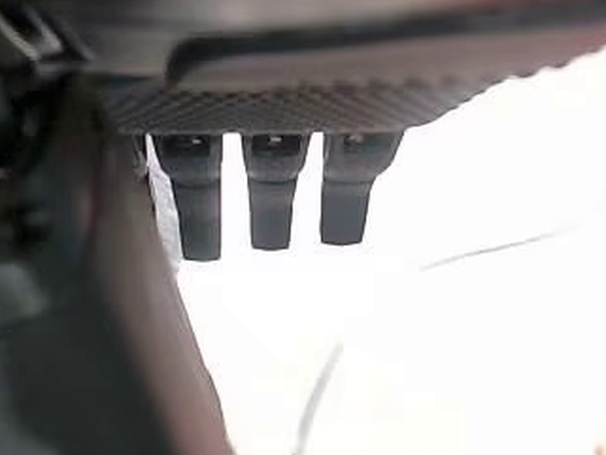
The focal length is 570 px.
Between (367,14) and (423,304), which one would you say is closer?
(367,14)

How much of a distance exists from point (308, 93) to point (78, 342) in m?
0.04

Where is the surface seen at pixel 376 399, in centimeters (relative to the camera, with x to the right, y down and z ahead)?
(7.8, 18.3, 60.2)

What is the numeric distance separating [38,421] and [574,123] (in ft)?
2.60

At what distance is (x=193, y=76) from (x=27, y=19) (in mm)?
15

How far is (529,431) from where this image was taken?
624 millimetres

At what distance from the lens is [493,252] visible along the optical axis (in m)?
0.68

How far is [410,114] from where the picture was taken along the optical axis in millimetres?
81

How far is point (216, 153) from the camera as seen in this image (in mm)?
132

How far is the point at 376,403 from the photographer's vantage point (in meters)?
0.60

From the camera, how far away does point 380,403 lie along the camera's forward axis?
1.972ft

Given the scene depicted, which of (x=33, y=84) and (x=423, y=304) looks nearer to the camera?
(x=33, y=84)

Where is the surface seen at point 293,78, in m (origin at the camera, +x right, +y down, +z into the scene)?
(-0.001, -0.015, 0.059)

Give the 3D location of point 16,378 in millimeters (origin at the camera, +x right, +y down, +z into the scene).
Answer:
(-28, 15, 51)

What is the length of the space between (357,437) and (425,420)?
0.08 meters

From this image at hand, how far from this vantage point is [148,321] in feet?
0.19

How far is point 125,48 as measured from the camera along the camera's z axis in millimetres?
52

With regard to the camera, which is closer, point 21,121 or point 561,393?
point 21,121

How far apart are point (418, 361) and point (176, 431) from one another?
59.1cm

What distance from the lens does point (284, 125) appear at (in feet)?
0.27
